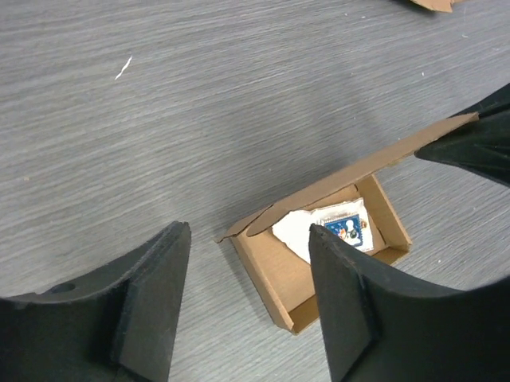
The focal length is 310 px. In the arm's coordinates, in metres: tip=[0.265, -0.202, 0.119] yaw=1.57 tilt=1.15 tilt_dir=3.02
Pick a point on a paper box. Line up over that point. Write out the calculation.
Paper box: at (280, 276)
Spot straight below the gripper: (215, 248)
Gap right in the picture ≈ 0.054 m
Gap up in the picture ≈ -0.022 m
Picture right, in the arm's axes = (cos(yaw), sin(yaw)) = (cos(1.57), sin(1.57)) = (0.001, 1.000)
Picture up, in the arm's axes = (-sin(yaw), cos(yaw)) = (-1.000, 0.001)
Move = gap right × picture right + gap up × picture up = 0.054 × (0.001, 1.000) + (-0.022) × (-1.000, 0.001) = (0.022, 0.054) m
Target = tip + move = (0.265, -0.202) + (0.022, 0.054) = (0.287, -0.148) m
Length of the move = √(0.022² + 0.054²) = 0.058 m
Lined up to begin with (within 0.02 m)? 0.058 ≥ 0.02, so no
